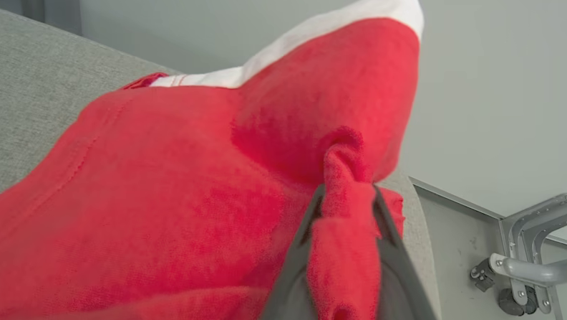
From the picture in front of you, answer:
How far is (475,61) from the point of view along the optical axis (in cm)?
51.2

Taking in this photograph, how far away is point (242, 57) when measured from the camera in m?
0.564

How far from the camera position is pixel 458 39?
1.595 ft

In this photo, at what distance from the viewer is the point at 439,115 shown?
62.2 centimetres

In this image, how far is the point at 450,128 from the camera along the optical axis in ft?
2.089

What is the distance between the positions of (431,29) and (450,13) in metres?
0.033

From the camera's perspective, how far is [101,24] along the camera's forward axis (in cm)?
55.4

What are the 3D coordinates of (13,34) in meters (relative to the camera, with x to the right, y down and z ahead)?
(-0.161, -0.076, 0.241)

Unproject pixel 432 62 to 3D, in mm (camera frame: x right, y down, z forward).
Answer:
(232, -156, 526)

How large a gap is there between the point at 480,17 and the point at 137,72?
43.8cm

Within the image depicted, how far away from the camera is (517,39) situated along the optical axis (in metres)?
0.470

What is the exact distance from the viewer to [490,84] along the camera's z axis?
1.791 feet

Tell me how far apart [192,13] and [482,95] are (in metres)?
0.473

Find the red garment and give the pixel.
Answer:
[180, 191]
